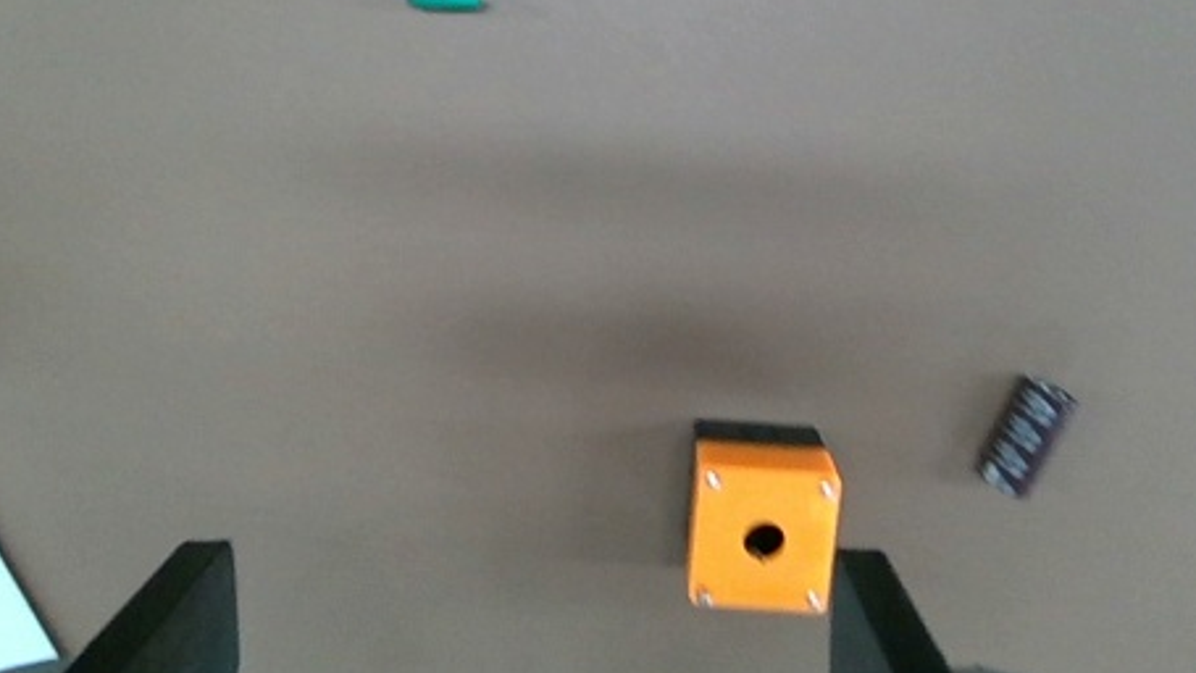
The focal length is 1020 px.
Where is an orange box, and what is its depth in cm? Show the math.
Pixel: (766, 482)
Endpoints: (759, 608), (770, 427)
Apparent size = sqrt((770 - 759)^2 + (608 - 427)^2) = 181 px
Actual size: about 9.5 cm
Depth = focal length * actual size / apparent size = 1020 * 9.5 / 181 = 53.5 cm
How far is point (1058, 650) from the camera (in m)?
0.61
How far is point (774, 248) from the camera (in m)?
0.56
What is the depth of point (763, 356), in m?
0.57
